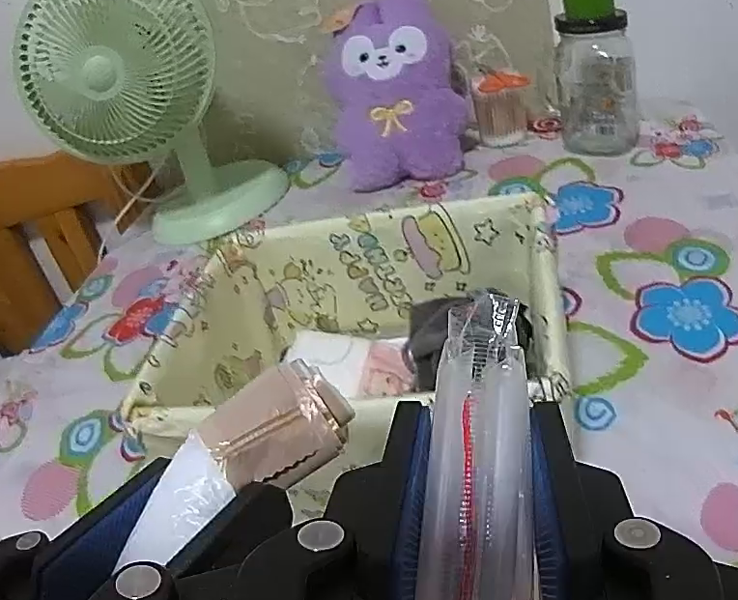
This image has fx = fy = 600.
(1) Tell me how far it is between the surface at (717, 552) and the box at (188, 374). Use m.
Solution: 0.269 m.
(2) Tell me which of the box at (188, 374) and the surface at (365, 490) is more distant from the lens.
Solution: The box at (188, 374).
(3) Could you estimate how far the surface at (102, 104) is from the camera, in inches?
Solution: 19.5 in.
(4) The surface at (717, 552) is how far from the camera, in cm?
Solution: 21.3 cm.
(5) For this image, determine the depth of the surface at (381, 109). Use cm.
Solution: 57.0 cm.
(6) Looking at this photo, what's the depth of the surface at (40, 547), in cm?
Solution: 11.1 cm.
